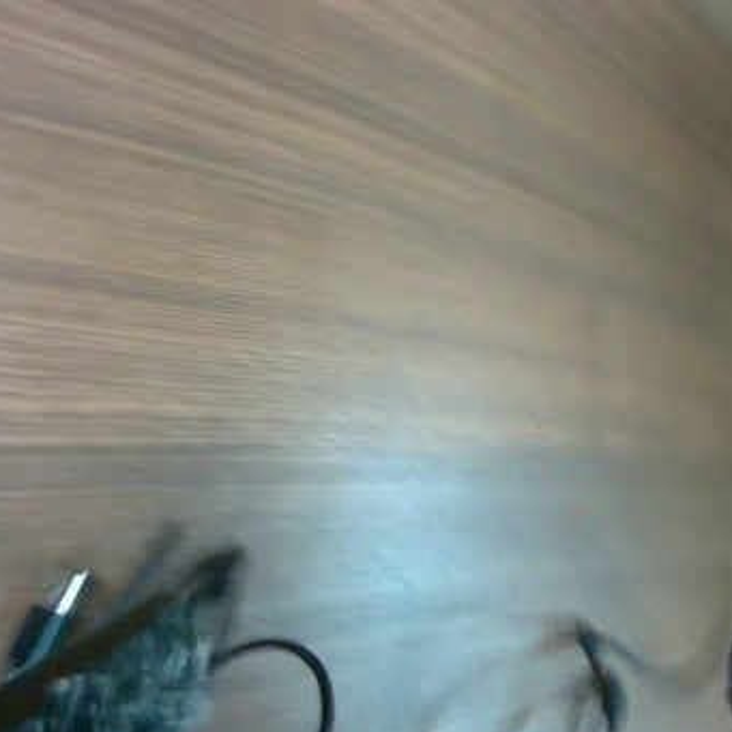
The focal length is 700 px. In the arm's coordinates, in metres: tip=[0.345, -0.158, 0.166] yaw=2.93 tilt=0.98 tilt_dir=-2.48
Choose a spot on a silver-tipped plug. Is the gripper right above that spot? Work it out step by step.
Silver-tipped plug: at (56, 623)
Spot straight below the gripper: (80, 582)
Error right in the picture ≈ -0.005 m
Error up in the picture ≈ -0.013 m
Picture right, in the arm's axes = (cos(yaw), sin(yaw)) = (cos(2.93), sin(2.93)) = (-0.978, 0.210)
Picture up, in the arm's axes = (-sin(yaw), cos(yaw)) = (-0.210, -0.978)
Move = error right * picture right + error up * picture up = -0.005 * (-0.978, 0.210) + (-0.013) * (-0.210, -0.978) = (0.008, 0.012) m
Goal = tip + move = (0.345, -0.158) + (0.008, 0.012) = (0.353, -0.146) m
Distance to move = sqrt(0.008^2 + 0.012^2) = 0.014 m
Lined up (within 0.02 m)? 0.014 < 0.02, so yes
